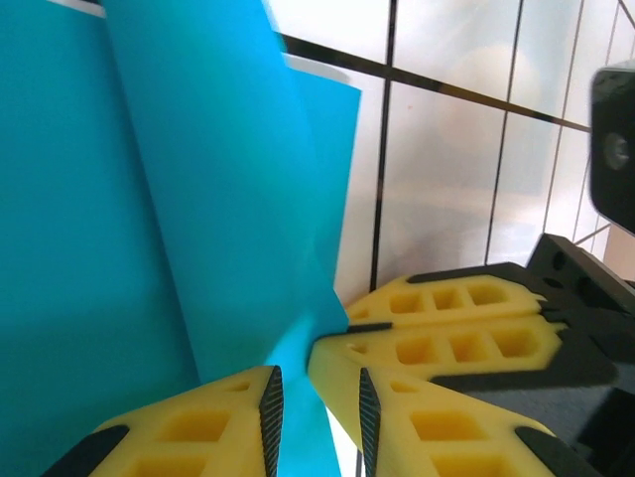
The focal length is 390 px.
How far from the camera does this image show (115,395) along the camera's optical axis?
7.9cm

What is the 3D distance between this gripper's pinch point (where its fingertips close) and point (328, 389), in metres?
0.017

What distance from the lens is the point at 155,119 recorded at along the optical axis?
70mm

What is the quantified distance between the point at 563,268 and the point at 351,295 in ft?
0.239

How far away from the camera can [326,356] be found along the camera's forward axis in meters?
0.108

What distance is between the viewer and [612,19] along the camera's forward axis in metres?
0.301

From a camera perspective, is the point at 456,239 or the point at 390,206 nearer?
the point at 390,206

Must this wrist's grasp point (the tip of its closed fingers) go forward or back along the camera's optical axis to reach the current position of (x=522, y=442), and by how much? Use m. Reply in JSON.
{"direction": "back", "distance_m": 0.035}

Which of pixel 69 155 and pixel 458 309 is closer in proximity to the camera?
pixel 69 155

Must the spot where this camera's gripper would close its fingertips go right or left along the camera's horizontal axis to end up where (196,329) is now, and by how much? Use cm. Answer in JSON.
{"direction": "left", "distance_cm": 2.8}

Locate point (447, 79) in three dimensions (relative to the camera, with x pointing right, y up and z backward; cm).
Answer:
(5.0, 6.0, -14.6)

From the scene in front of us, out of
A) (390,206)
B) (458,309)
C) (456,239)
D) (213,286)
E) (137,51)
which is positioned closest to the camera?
(137,51)

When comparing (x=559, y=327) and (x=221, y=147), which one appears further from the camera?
(x=559, y=327)

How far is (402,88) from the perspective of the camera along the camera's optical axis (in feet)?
0.418

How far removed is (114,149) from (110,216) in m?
0.012

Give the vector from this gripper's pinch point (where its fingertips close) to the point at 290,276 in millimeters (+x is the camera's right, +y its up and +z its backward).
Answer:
(-8, 25, -6)

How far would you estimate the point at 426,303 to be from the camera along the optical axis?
118 millimetres

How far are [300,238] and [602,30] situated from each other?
0.326 meters

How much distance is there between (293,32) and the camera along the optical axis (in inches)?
3.66

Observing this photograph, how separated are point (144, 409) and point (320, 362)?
0.052 meters

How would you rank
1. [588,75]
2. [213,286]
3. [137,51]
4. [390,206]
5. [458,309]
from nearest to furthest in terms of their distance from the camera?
[137,51] → [213,286] → [458,309] → [390,206] → [588,75]

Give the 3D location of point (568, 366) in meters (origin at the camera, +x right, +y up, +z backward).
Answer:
(0.057, -0.028, -0.087)

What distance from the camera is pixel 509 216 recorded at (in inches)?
8.71

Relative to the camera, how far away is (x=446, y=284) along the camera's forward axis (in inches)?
4.88

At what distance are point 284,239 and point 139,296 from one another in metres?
0.035

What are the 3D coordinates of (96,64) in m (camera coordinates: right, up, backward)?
(-0.037, 0.030, -0.066)

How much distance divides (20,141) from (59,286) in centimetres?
2.5
